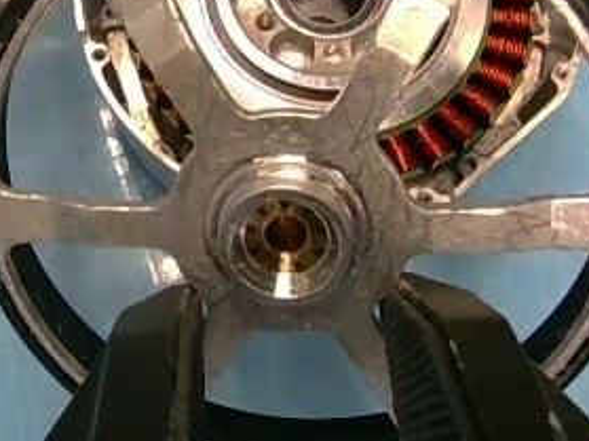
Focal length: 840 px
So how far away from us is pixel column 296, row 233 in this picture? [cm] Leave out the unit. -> 10.0
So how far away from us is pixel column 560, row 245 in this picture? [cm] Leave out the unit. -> 9.7
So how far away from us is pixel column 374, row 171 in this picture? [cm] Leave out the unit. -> 9.5
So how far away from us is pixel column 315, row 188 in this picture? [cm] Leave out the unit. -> 9.3
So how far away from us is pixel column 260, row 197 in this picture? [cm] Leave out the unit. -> 9.3
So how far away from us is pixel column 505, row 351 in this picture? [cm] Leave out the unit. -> 7.9
